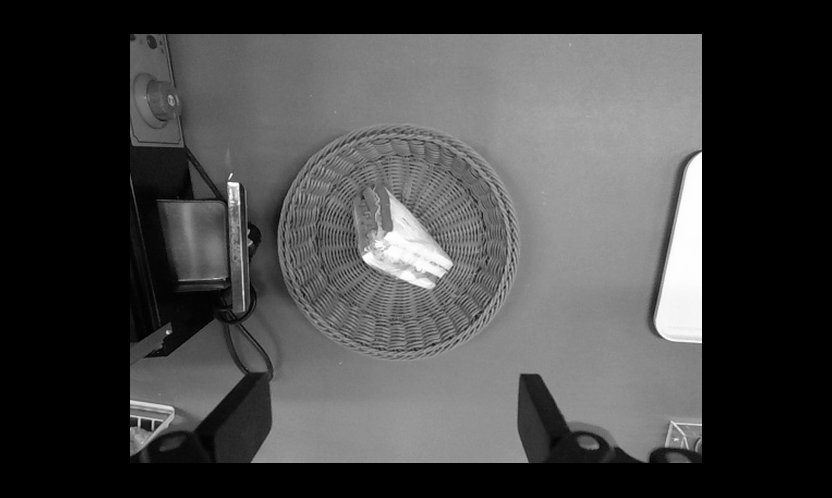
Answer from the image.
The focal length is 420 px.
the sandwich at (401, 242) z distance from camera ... 440mm
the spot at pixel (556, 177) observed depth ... 544mm
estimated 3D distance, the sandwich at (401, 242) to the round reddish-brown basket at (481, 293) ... 155mm
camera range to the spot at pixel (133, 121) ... 428mm
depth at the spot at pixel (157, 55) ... 481mm
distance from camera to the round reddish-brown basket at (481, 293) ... 540mm
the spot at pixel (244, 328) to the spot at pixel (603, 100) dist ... 567mm
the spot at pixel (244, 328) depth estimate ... 598mm
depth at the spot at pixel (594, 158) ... 538mm
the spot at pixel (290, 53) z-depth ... 520mm
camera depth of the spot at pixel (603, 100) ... 522mm
